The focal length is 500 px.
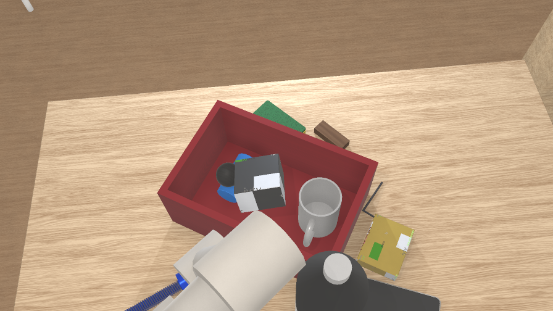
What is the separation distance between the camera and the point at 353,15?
2329mm

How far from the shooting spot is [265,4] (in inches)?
93.57

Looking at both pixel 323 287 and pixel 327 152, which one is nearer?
pixel 323 287

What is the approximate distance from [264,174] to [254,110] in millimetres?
243

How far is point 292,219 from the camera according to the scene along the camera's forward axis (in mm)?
889

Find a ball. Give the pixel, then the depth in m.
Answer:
[226,174], 0.846 m

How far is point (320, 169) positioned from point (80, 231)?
44.5cm

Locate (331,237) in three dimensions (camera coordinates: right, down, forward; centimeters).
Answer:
(9.6, 14.4, 87.1)

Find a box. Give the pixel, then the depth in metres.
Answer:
[385,247], 0.835 metres

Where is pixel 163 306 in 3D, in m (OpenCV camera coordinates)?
(-0.106, 0.142, 0.469)

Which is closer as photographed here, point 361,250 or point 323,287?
point 323,287

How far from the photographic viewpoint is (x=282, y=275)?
407mm

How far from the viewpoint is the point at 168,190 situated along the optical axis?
0.79m

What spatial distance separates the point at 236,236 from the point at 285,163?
532 millimetres

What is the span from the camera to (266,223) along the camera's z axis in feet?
1.35

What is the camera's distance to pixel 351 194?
2.987 feet

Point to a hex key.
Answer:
[370,200]

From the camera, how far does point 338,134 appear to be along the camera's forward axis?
95.8 centimetres

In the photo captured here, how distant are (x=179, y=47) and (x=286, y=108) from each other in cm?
138.7

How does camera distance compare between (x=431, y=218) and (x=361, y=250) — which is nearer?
(x=361, y=250)
